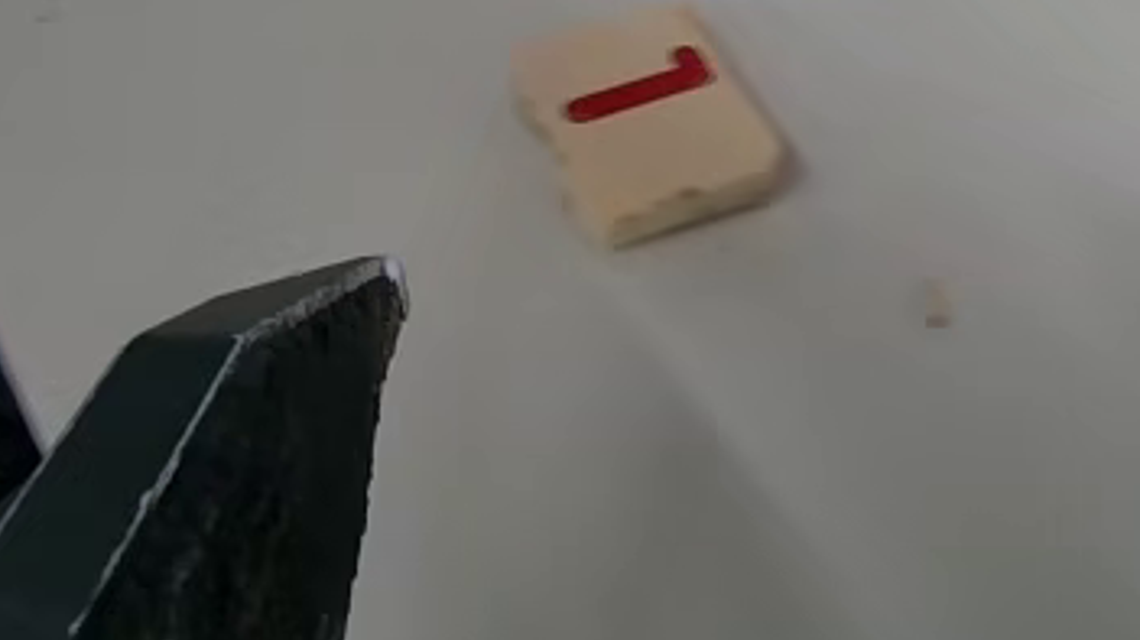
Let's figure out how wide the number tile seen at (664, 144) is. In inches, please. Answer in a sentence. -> The estimated width of the number tile seen at (664, 144) is 1.1 inches.
